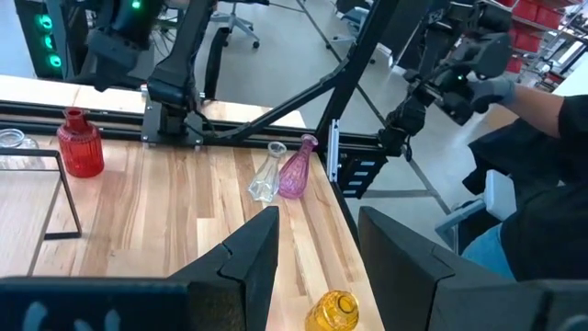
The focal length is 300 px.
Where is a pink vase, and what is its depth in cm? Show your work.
Pixel: (295, 169)
Endpoints: (285, 162), (308, 169)
Span in the image = sqrt((308 - 285)^2 + (169 - 162)^2) = 24 px
Real span: about 4.9 cm
Distance from the camera = focal length * real span / span in the image = 300 * 4.9 / 24 = 61.2 cm
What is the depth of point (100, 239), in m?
0.472
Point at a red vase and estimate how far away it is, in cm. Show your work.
Pixel: (78, 133)
Endpoints: (72, 108), (88, 176)
Span in the image = sqrt((88 - 72)^2 + (176 - 108)^2) = 70 px
Real span: about 12.3 cm
Distance from the camera = focal length * real span / span in the image = 300 * 12.3 / 70 = 52.7 cm
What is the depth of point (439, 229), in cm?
132.3
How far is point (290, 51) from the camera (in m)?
3.497
